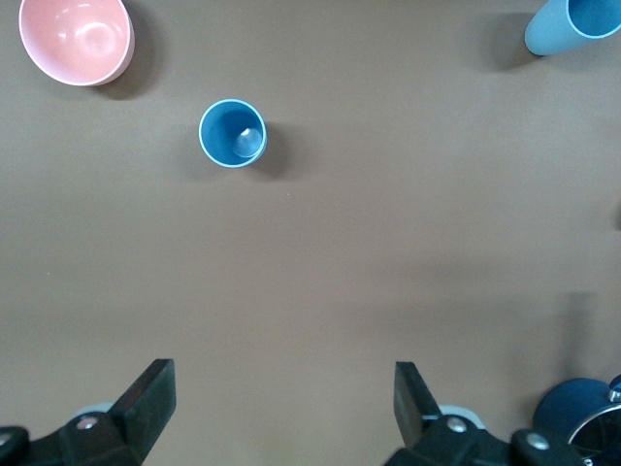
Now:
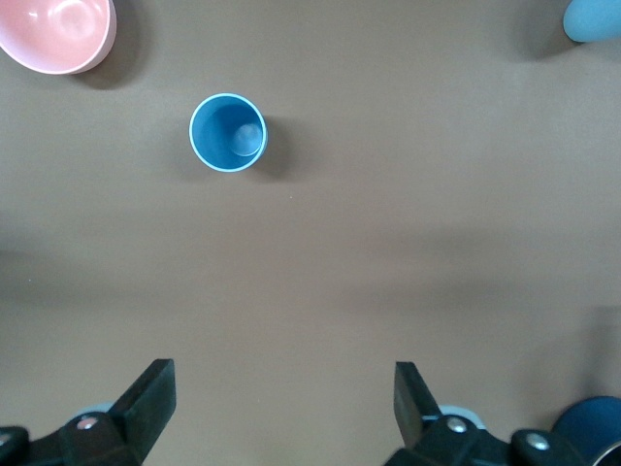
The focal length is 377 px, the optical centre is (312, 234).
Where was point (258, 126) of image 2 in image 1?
[258, 130]
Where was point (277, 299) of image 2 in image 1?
[276, 289]
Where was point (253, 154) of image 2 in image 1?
[254, 155]
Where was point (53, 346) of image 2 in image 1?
[68, 336]
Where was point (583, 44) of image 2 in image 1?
[543, 57]
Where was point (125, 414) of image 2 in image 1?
on the gripper
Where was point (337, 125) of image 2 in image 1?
[328, 129]
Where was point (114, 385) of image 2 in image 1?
[124, 374]
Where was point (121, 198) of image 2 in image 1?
[134, 197]
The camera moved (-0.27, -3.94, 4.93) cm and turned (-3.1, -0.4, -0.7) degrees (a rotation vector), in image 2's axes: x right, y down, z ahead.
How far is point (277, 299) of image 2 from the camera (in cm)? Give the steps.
In image 1: (276, 289)
Lens distortion: small
With the camera's turn undone = (276, 289) rotated by (3.1, 0.4, 0.7) degrees = (278, 268)
Shift in y = 268 − 299 = -31 px
Pixels from centre = 268 − 234 = 34 px
Depth = (focal length × move down − pixels from centre × move ahead) / shift = (377 × (-3.94) − 34 × 4.93) / (-31) = (-1485.38 − 167.62) / (-31) = -1653 / (-31) = 53.3 cm
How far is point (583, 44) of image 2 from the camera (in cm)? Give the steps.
In image 1: (543, 57)
Lens distortion: small
With the camera's turn undone = (543, 57) rotated by (3.1, 0.4, 0.7) degrees = (555, 34)
Shift in x = 555 − 583 = -28 px
Pixels from centre = 555 − 312 = 243 px
Depth = (focal length × move right − pixels from centre × move ahead) / shift = (377 × (-0.27) − 243 × 4.93) / (-28) = (-101.79 − 1197.99) / (-28) = -1299.78 / (-28) = 46.4 cm
